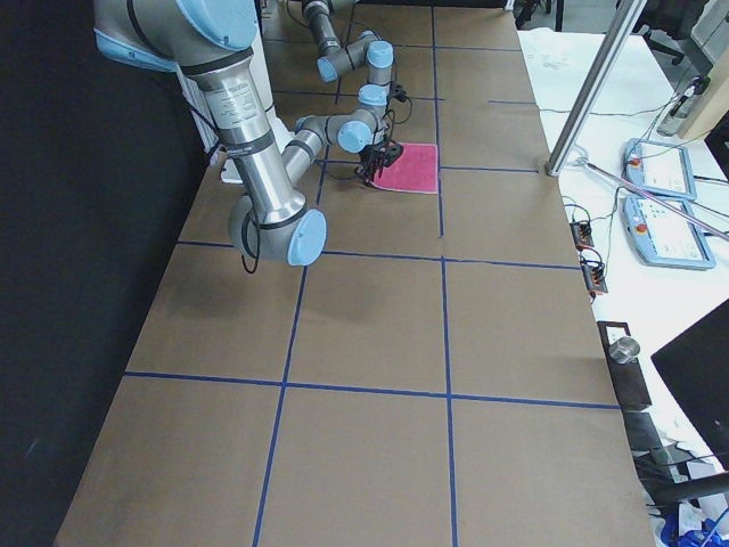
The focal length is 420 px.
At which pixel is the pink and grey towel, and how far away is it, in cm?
(415, 169), 144.8 cm
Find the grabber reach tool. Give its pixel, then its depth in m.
(576, 156), 1.631 m
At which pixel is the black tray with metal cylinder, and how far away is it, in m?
(629, 378), 1.067 m
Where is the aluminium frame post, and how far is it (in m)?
(574, 124), 1.264 m
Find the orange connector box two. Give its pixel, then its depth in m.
(592, 270), 1.290 m
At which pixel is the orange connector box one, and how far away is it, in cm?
(582, 233), 137.4 cm
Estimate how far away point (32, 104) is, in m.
0.778
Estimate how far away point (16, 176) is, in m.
0.759
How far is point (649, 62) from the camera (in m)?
2.050
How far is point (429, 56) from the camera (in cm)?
187.8
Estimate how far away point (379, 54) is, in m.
1.244
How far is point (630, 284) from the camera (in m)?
1.311
